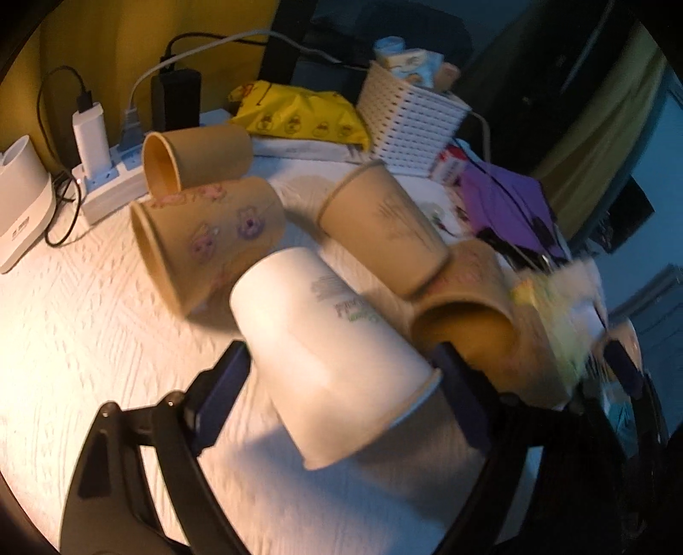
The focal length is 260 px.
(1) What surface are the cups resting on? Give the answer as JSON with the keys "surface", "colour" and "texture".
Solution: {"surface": "covered tabletop", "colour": "white", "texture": "raised pattern"}
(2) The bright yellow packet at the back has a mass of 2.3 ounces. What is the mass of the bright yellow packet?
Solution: The bright yellow packet has a mass of 2.3 ounces.
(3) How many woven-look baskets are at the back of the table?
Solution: Just one
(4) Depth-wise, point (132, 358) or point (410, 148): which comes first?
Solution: Between point (132, 358) and point (410, 148), the one closer to the camera is point (132, 358).
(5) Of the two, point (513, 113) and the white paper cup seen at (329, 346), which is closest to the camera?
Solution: Depth-wise, of point (513, 113) and the white paper cup seen at (329, 346), the nearer is the white paper cup seen at (329, 346).
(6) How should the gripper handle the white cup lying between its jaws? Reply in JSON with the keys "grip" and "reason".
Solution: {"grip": "close gently around the sides", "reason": "its thin wall could be crushed by a hard squeeze"}
